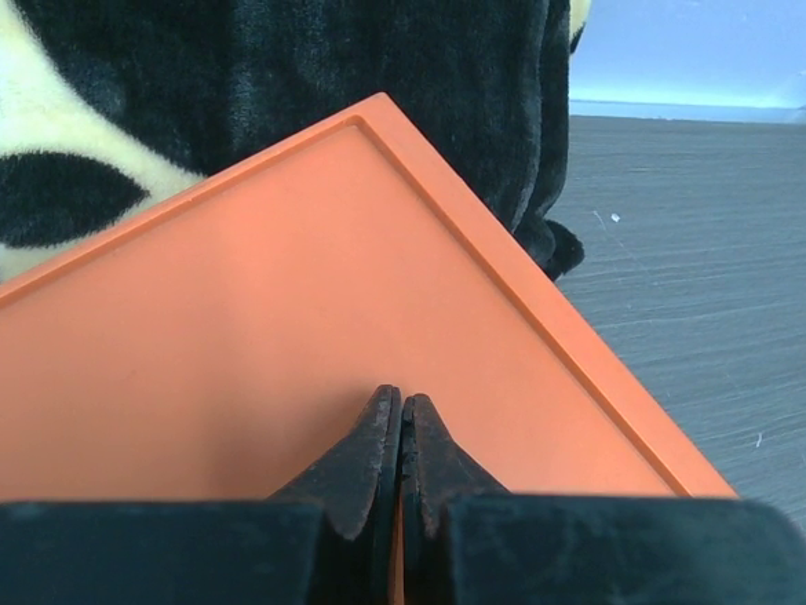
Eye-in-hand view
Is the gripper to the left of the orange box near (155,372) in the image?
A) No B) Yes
A
